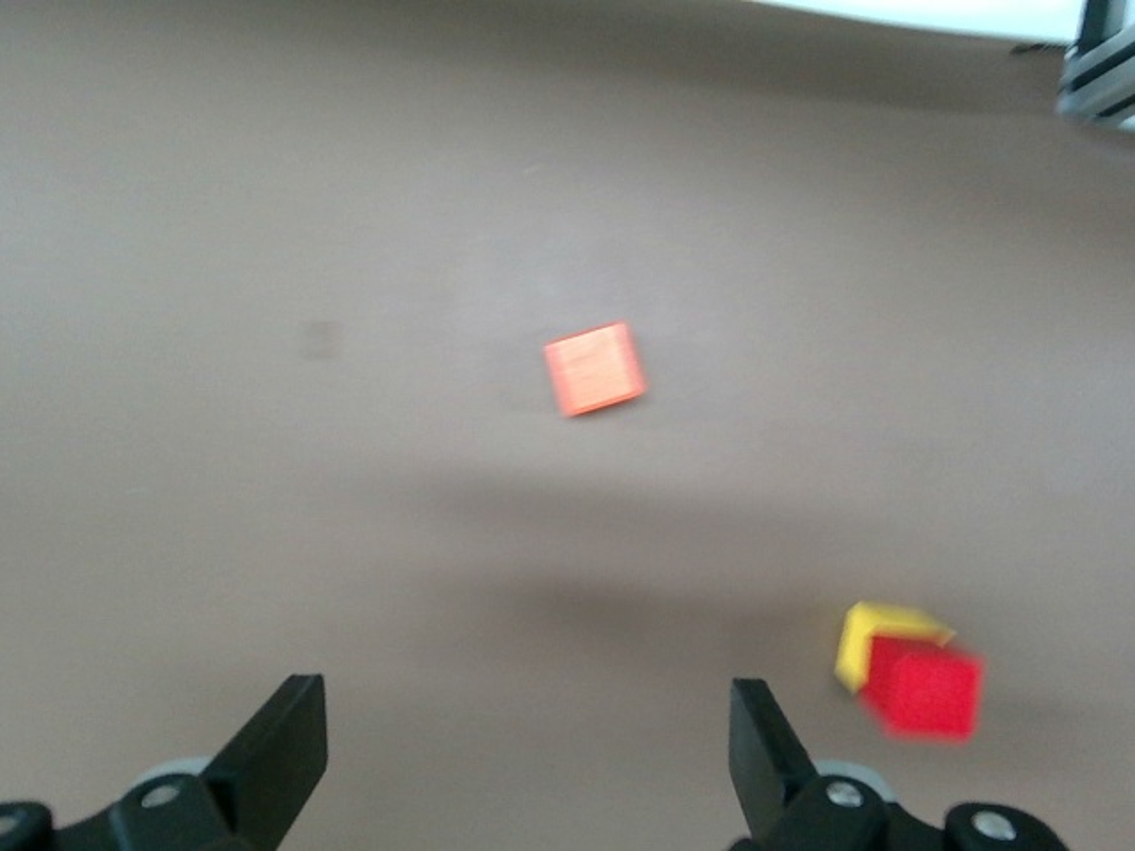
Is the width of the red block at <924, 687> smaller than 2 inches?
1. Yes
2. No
2
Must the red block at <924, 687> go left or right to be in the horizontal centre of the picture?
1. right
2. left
2
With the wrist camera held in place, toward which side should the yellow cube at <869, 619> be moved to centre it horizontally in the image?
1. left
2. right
1
